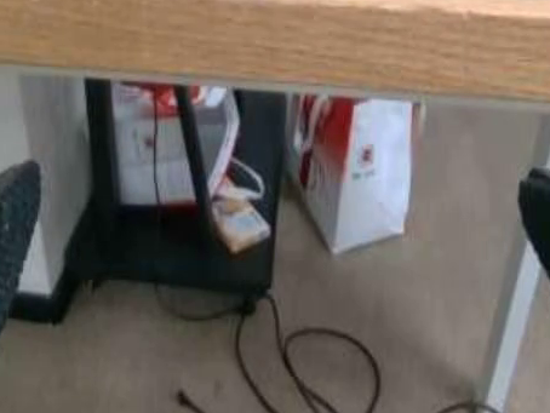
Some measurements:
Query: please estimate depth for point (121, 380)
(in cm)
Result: 109.1 centimetres
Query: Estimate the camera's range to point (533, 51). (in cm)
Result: 17.8 centimetres
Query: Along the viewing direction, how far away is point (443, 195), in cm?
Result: 147.8 centimetres
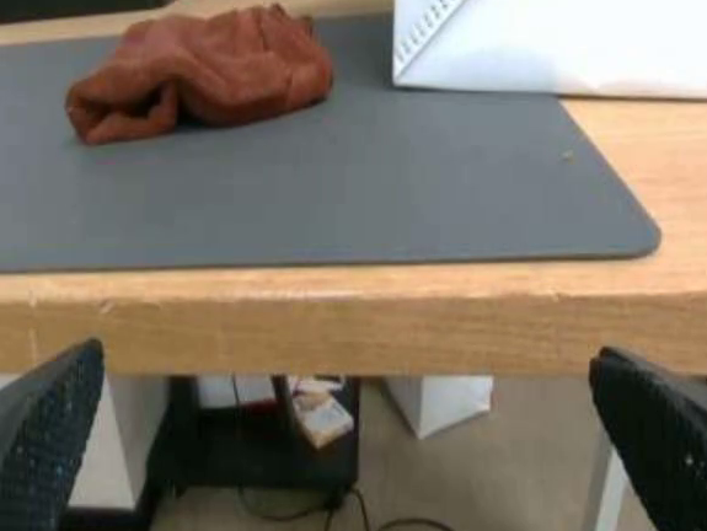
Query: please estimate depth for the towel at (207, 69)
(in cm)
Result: 29.4 centimetres
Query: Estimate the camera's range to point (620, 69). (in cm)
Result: 31.1 centimetres
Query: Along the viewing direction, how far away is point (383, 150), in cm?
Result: 26.5 centimetres
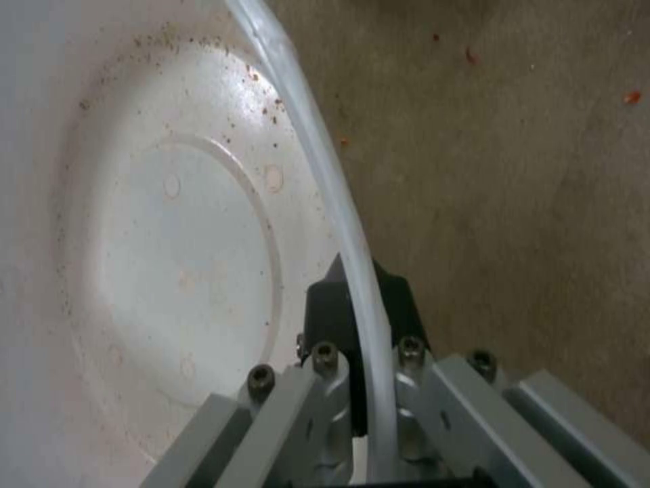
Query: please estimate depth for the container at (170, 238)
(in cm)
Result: 19.2 centimetres
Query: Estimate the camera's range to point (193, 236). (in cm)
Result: 18.9 centimetres
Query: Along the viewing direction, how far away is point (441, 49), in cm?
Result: 63.1 centimetres
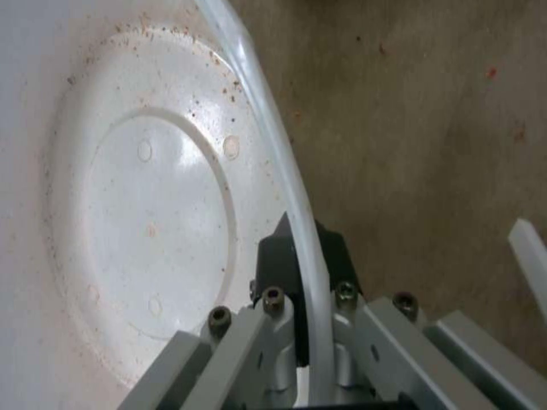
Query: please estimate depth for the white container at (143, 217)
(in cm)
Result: 18.4 centimetres
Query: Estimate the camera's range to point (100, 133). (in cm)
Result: 18.1 centimetres
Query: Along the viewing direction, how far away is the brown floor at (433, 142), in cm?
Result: 76.7 centimetres
